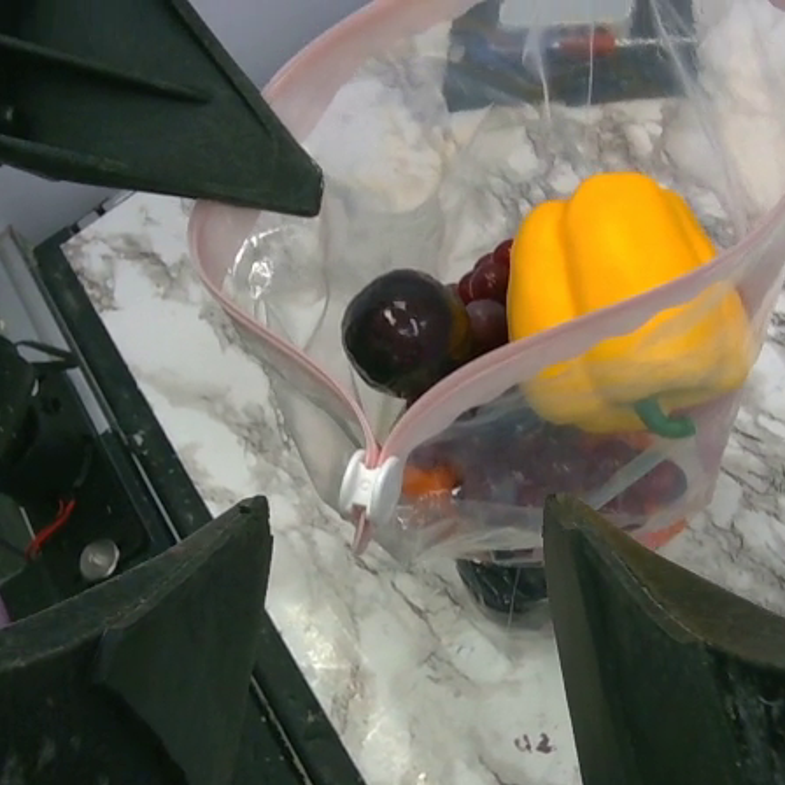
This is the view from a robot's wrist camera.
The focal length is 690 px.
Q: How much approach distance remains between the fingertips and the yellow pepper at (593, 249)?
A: 9.6 centimetres
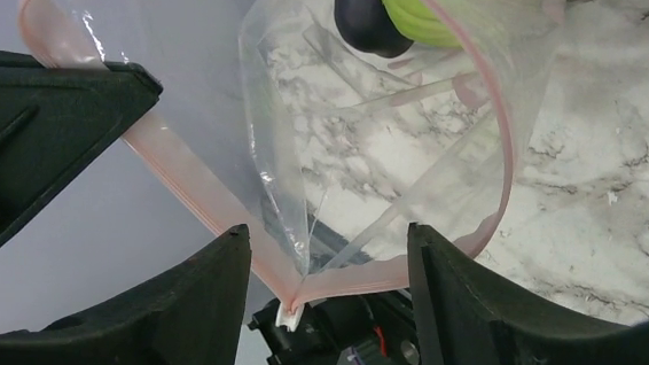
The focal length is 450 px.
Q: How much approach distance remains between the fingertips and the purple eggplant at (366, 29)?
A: 22.3 centimetres
